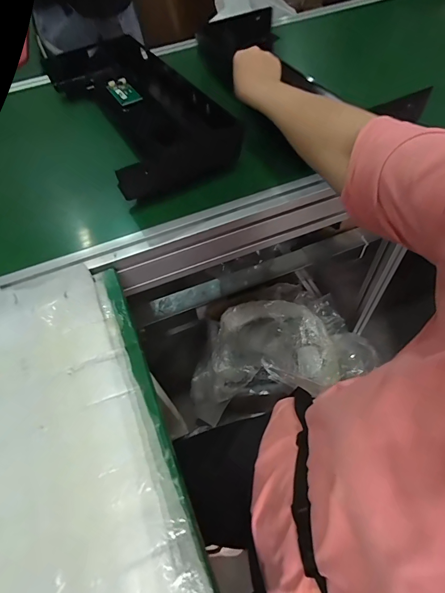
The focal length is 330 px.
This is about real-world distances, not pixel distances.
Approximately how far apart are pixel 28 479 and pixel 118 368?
0.391 ft

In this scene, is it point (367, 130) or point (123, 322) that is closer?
point (367, 130)

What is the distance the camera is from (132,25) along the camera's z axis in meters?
1.127

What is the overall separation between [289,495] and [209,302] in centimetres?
80.5

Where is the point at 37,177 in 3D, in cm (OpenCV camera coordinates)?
(-56.8, -36.7, 101.0)

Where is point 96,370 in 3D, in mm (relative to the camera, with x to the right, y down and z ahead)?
(-132, 78, 345)

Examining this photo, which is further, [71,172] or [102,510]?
[71,172]

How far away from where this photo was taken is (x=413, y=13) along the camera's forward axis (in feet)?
3.338

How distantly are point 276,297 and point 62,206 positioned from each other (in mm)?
756

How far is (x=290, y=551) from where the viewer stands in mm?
319

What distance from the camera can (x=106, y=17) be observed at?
3.489 ft

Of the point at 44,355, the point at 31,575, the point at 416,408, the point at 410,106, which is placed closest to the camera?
the point at 416,408

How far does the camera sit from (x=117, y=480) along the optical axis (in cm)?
28.4

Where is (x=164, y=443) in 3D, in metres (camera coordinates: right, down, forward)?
(-0.054, 0.136, 0.303)

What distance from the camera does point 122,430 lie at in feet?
1.014

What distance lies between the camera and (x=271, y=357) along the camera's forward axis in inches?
34.81

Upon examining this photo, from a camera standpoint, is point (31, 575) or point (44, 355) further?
point (44, 355)

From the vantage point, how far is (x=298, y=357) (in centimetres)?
89.0

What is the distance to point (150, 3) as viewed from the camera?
1.353 m

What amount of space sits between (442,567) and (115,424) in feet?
0.848

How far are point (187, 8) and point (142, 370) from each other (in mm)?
1589

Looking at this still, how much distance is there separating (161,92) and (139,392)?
1.952ft

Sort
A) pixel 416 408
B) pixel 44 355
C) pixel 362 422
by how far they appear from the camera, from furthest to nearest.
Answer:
pixel 44 355 → pixel 362 422 → pixel 416 408
